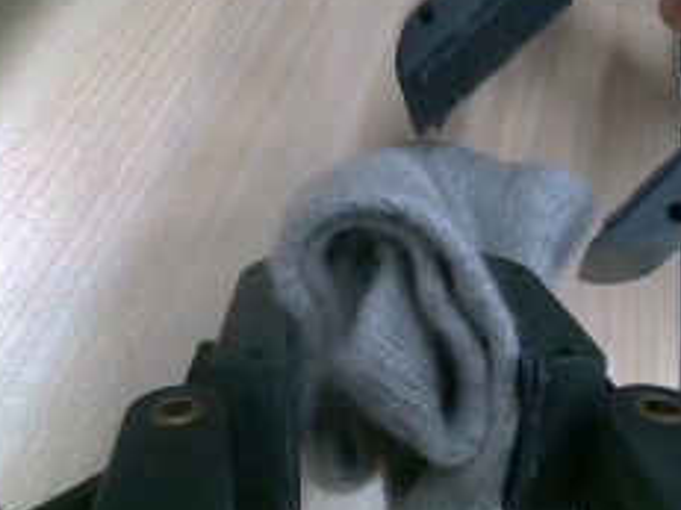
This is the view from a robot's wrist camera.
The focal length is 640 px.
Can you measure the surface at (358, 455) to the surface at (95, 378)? approximately 1.8 in
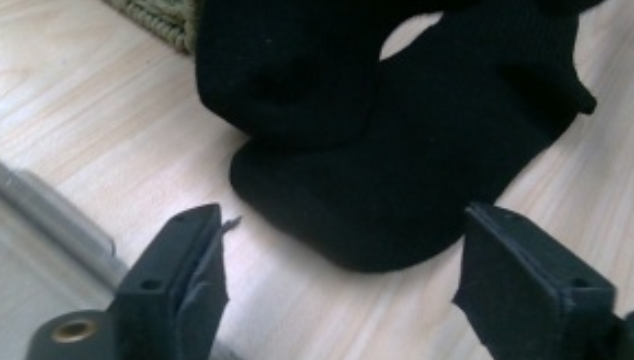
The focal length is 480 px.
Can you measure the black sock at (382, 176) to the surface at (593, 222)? approximately 3.6 in
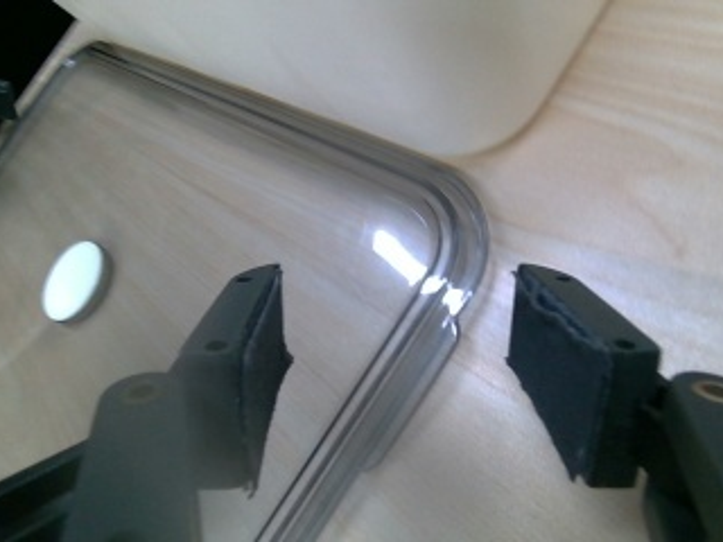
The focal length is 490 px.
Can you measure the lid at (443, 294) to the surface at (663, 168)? approximately 2.4 in
